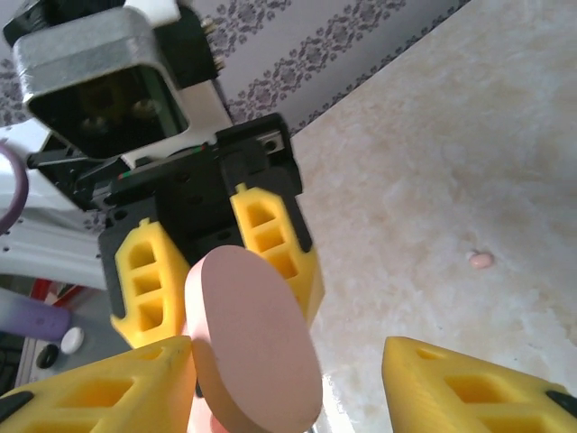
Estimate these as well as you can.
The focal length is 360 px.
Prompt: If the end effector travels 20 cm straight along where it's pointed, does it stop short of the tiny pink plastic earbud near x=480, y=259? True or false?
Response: True

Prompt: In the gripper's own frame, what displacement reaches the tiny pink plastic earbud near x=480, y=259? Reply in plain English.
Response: You'd move 21.4 cm right, 13.6 cm down and 26.3 cm forward.

